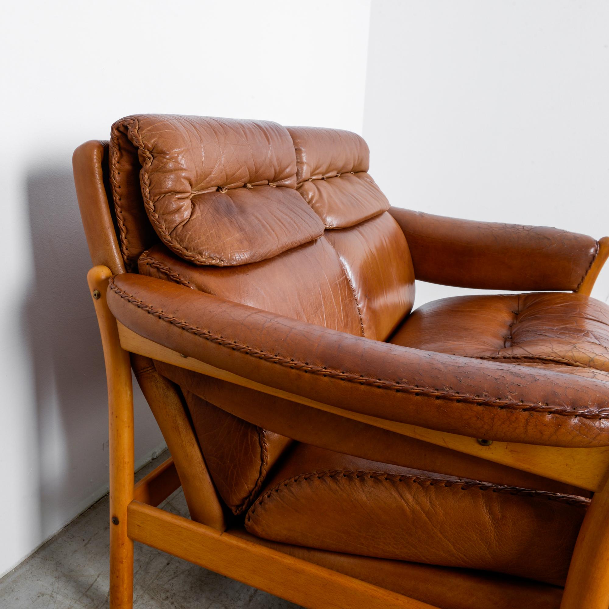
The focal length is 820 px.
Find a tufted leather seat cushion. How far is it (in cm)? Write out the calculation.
Pixel: (416, 517)
Edges: (260, 495), (574, 539)
Apparent size = √((574 - 260)² + (539 - 495)²) = 317 px
Actual size ≈ 46.2 cm
Depth = focal length × actual size / apparent size = 820 × 46.2 / 317 = 119.5 cm
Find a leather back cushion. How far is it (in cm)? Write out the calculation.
Pixel: (262, 244)
Edges: (225, 119), (289, 442)
Apparent size = √((289 - 225)² + (442 - 119)²) = 329 px
Actual size ≈ 58.9 cm
Depth = focal length × actual size / apparent size = 820 × 58.9 / 329 = 146.8 cm
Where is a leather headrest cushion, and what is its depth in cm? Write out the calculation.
Pixel: (216, 185)
Edges: (112, 136), (319, 235)
Apparent size = √((319 - 112)² + (235 - 136)²) = 229 px
Actual size ≈ 38.9 cm
Depth = focal length × actual size / apparent size = 820 × 38.9 / 229 = 139.3 cm
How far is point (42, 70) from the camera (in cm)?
148.7
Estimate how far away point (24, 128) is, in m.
1.471
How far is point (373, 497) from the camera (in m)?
1.211
